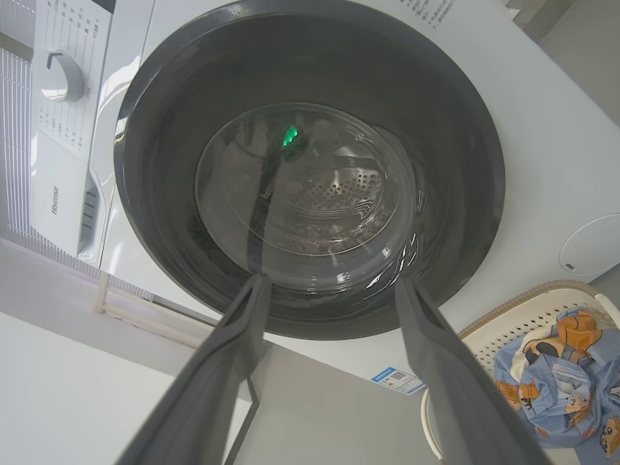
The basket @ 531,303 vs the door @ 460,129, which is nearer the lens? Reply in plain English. Closer: the door
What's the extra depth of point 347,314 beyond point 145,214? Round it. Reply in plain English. Point 347,314 is 9 centimetres farther back.
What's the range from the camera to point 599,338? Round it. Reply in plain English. Approximately 34 centimetres.
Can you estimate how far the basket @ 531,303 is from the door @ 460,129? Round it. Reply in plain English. Somewhere around 28 centimetres.
